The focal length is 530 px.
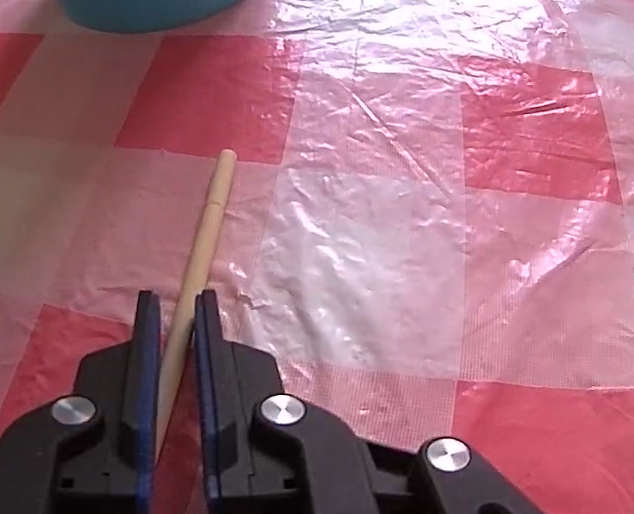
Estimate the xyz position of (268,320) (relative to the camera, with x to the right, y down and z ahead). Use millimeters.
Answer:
(-12, 16, 132)

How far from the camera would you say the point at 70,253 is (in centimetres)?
13.9

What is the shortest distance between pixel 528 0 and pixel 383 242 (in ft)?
0.438

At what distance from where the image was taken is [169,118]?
0.535 ft

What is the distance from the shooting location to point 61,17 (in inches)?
7.49

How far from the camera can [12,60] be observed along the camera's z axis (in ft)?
0.584

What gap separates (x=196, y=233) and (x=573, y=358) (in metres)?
0.108

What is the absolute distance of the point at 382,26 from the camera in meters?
0.184

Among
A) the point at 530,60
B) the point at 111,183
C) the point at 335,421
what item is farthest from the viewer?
the point at 530,60

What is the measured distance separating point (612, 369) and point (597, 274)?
0.090 feet

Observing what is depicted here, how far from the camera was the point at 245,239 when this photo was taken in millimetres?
143

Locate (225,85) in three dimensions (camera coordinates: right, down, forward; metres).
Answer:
(-0.030, -0.058, 0.170)

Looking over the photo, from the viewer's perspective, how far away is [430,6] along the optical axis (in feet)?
0.620

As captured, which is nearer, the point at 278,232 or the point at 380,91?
the point at 278,232

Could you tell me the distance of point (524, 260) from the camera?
0.457 ft

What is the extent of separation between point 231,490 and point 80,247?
9.7cm

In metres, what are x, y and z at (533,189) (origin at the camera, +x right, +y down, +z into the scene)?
(0.066, -0.018, 0.150)

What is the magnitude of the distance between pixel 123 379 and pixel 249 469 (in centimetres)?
3.1

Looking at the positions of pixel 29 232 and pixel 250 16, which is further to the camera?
pixel 250 16

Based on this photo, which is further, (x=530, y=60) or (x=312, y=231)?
(x=530, y=60)

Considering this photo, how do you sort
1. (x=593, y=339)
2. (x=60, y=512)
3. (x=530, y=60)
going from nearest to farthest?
(x=60, y=512) < (x=593, y=339) < (x=530, y=60)

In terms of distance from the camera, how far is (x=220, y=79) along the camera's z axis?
17.1 cm

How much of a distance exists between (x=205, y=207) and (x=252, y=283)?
2.8cm
